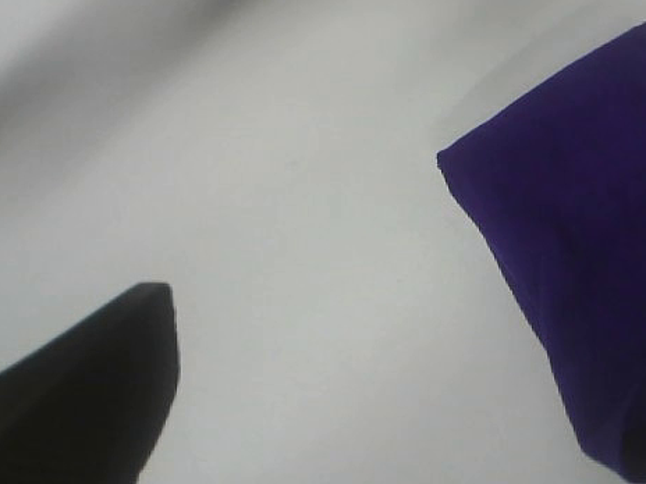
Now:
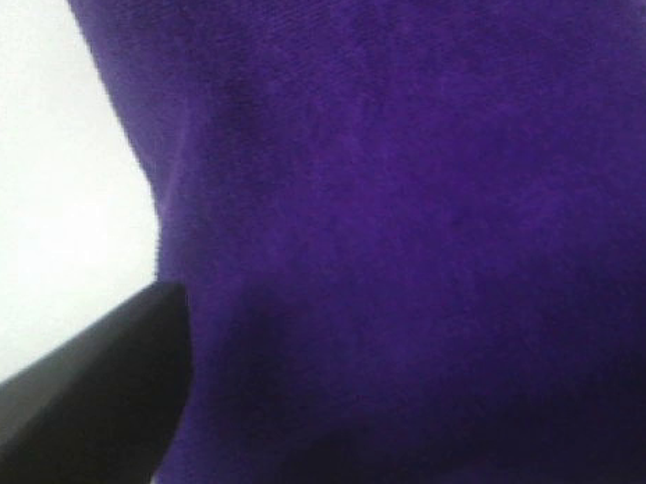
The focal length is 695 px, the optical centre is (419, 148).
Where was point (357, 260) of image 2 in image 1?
[640, 291]
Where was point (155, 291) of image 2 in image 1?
on the gripper
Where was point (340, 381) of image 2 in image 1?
out of view
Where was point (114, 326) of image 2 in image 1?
on the gripper
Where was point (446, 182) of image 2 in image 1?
out of view
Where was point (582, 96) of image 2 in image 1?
out of view
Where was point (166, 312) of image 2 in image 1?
on the gripper
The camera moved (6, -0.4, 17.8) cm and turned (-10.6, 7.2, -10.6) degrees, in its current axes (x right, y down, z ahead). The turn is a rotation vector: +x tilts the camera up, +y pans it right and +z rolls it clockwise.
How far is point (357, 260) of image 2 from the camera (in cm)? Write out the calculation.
Same point in image 1: (640, 291)
Lens distortion: small
With the camera's turn undone = (640, 291) rotated by (10.6, -7.2, 10.6) degrees = (527, 187)
Parallax in x = 527 - 357 = 170 px
Pixels from centre = 527 - 419 = 108 px
Depth = (focal length * move right - pixels from centre * move ahead) / parallax = (695 * 6 - 108 * 17.8) / 170 = (4170 - 1922.4) / 170 = 2247.6 / 170 = 13.2 cm
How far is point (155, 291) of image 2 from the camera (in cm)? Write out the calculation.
Same point in image 1: it moves with the camera, so can't triangulate
Depth ~ 11.1 cm
